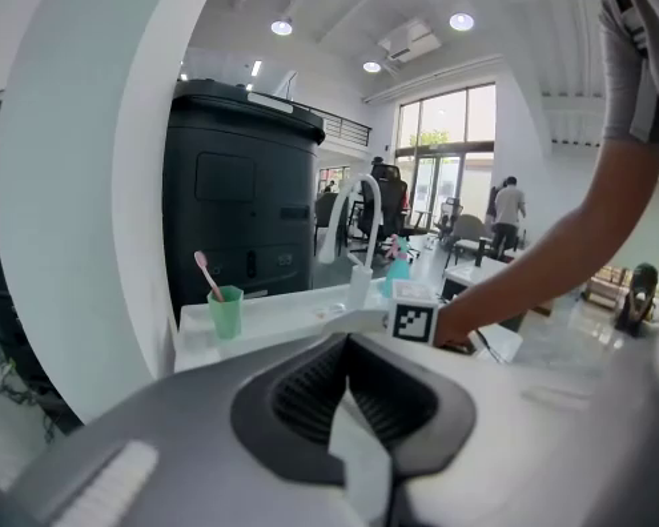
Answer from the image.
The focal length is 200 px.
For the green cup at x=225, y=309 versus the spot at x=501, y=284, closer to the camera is the spot at x=501, y=284.
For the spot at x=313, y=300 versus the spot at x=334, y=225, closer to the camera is the spot at x=334, y=225.
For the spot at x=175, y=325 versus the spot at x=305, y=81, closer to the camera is the spot at x=175, y=325.
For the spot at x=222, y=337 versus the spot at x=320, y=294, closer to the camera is the spot at x=222, y=337.
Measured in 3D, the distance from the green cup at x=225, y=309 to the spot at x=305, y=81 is two hundred sixty-three inches.
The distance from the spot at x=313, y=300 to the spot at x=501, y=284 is seventeen inches.
